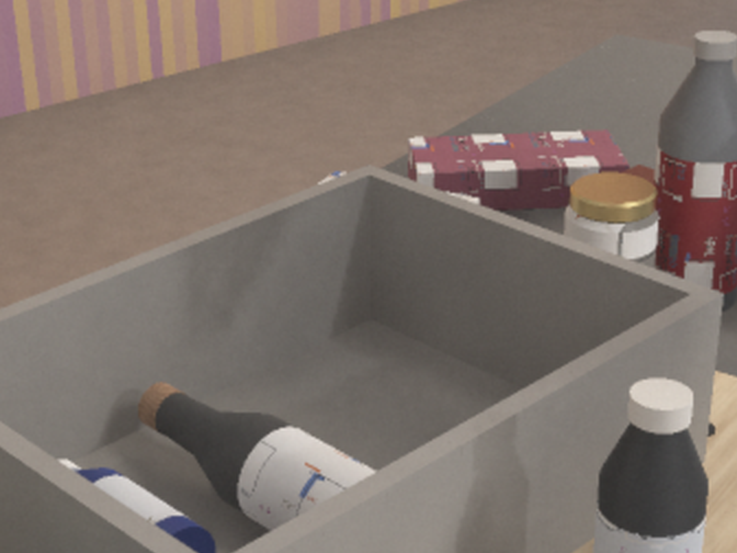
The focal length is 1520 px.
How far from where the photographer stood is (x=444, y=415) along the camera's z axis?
1.02 metres

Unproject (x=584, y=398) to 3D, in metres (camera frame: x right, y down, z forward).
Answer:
(0.119, 0.067, 0.840)

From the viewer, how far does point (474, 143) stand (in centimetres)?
137.1

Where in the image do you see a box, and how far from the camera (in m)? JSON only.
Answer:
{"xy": [514, 165], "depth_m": 1.324}

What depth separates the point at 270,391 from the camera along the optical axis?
3.435 feet

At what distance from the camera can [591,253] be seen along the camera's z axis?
38.12 inches

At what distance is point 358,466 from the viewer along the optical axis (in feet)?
2.81

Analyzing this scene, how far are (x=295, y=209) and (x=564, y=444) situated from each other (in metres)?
0.29

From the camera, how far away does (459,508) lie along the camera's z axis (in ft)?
2.58

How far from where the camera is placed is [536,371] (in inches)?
40.65

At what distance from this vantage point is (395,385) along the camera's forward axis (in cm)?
105.4

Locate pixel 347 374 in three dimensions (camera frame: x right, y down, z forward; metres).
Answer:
(-0.015, 0.069, 1.068)
